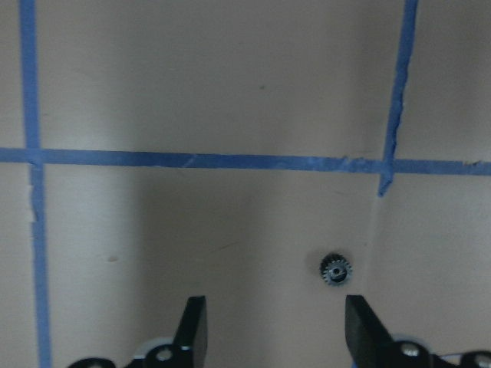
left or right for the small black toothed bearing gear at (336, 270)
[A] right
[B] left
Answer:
[A] right
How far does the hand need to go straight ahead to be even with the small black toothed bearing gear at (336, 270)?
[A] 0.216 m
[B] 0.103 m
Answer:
[B] 0.103 m
